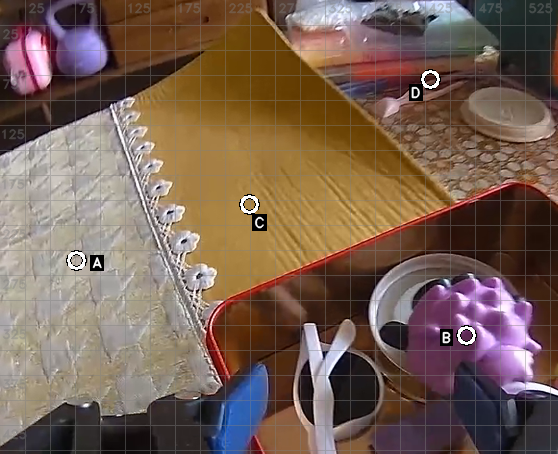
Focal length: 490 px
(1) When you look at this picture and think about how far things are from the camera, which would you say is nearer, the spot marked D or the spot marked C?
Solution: the spot marked C
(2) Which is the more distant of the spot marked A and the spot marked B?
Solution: the spot marked A
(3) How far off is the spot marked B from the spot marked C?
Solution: approximately 8.4 in
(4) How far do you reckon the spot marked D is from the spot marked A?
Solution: approximately 13.8 in
